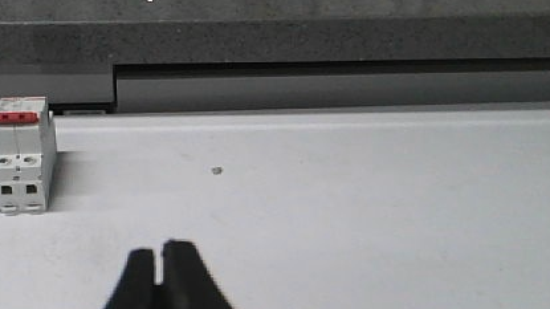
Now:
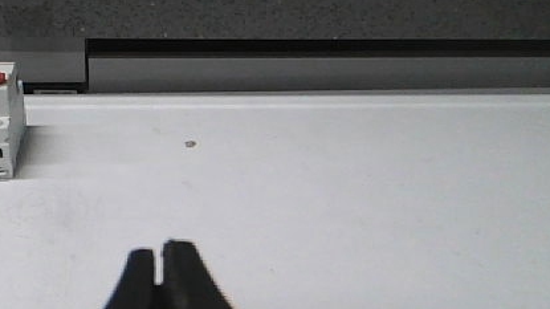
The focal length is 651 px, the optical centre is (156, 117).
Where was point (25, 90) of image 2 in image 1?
[56, 113]
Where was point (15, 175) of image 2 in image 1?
[48, 208]
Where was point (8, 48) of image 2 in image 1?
[38, 72]
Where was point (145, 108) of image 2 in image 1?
[172, 128]
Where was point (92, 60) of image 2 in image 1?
[120, 81]
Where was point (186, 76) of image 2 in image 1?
[212, 94]
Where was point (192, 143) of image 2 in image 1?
[219, 170]
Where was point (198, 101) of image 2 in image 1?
[224, 120]
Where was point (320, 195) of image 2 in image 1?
[344, 228]
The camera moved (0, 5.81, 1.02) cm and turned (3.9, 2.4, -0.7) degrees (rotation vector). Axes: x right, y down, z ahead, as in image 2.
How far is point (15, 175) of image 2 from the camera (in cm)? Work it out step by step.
Match in image 1: (48, 208)
Lens distortion: small
Corrected for the turn = (48, 208) rotated by (-3.9, -2.4, 0.7) degrees = (17, 253)
Parallax in y = 253 − 175 = 78 px
Pixels from centre = 253 − 117 = 136 px
Depth = (focal length × move down − pixels from centre × move ahead) / parallax = (651 × 5.81 − 136 × 1.02) / 78 = (3782.31 − 138.72) / 78 = 3643.59 / 78 = 46.7 cm
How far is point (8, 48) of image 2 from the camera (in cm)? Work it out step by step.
Match in image 1: (38, 72)
Lens distortion: small
Corrected for the turn = (38, 72) rotated by (-3.9, -2.4, 0.7) degrees = (10, 115)
Parallax in y = 115 − 48 = 67 px
Pixels from centre = 115 − 117 = -2 px
Depth = (focal length × move down − pixels from centre × move ahead) / parallax = (651 × 5.81 − (-2) × 1.02) / 67 = (3782.31 − (-2.04)) / 67 = 3784.35 / 67 = 56.5 cm
